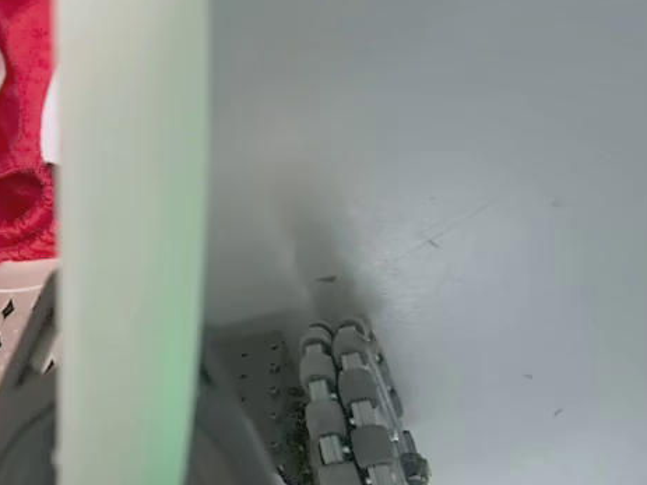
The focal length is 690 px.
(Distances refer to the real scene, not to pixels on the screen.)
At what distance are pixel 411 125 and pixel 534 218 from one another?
51mm

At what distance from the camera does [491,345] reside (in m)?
0.272

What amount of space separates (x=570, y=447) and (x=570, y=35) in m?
0.148

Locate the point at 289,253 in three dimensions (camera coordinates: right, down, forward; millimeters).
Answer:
(-13, 4, 257)

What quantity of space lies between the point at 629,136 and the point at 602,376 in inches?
3.34

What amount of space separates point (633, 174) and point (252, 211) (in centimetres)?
11.8

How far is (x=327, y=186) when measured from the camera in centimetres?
24.7

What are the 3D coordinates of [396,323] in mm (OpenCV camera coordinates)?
(24, 29, 267)

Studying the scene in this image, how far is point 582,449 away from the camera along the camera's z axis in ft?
0.952

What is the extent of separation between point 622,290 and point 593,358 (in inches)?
1.04

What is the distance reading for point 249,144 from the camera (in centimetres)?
23.9

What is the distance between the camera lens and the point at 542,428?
286 millimetres

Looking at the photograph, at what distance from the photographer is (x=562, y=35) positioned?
0.236 meters

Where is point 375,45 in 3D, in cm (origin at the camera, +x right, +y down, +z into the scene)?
(1.5, -6.2, 23.2)

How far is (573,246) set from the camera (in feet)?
0.852

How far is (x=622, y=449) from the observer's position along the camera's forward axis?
0.290m

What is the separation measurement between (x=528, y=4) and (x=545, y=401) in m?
0.138

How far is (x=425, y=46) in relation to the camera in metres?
0.234
